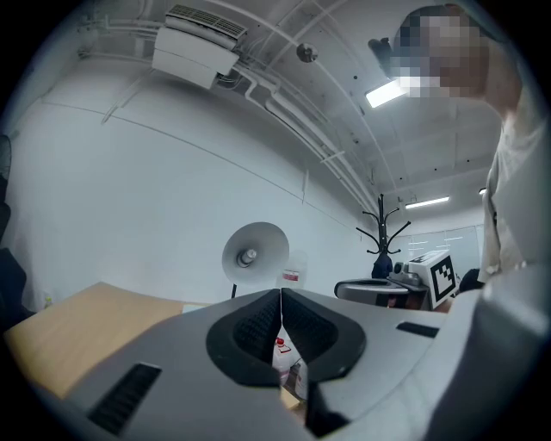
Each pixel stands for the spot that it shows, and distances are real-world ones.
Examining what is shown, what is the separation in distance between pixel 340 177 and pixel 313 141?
2.847 feet

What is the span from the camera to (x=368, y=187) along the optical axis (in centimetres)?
287.2

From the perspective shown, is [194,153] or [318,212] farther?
[318,212]

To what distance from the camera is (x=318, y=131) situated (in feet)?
4.558

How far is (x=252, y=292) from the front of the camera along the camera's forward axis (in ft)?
4.034

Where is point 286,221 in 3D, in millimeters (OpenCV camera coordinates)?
(112, -7, 1651)

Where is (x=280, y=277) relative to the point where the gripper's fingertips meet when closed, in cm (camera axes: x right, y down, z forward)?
(2.3, 57.2, 129.1)

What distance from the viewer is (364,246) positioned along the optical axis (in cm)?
336.3

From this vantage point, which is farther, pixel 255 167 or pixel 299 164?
pixel 299 164

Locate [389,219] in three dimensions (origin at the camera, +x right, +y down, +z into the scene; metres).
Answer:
(3.928, -0.113, 3.740)

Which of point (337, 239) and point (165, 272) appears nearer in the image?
point (165, 272)

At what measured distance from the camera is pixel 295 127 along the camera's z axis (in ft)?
4.630

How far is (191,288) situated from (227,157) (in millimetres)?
1348

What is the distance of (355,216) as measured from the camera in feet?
10.586

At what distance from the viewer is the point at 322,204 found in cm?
224.4

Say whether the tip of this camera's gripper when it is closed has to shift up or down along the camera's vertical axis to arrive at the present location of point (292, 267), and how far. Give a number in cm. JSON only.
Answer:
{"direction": "down", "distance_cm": 42.8}

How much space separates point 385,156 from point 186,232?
3961mm

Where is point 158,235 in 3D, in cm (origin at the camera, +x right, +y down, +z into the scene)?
(-94.6, 10.5, 82.5)

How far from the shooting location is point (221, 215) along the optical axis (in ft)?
3.867

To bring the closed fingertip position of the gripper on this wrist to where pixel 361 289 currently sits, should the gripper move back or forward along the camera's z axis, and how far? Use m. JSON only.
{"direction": "forward", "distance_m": 0.045}

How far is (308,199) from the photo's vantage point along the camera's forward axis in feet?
6.606

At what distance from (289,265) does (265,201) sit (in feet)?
2.536

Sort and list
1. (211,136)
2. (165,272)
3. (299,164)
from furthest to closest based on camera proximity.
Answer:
1. (299,164)
2. (211,136)
3. (165,272)

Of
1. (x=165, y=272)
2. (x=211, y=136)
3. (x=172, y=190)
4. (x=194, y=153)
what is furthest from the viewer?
(x=211, y=136)

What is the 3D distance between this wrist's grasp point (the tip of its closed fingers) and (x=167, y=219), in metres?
1.198

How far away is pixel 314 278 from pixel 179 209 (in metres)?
1.897

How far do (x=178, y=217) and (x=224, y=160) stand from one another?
2.453 feet
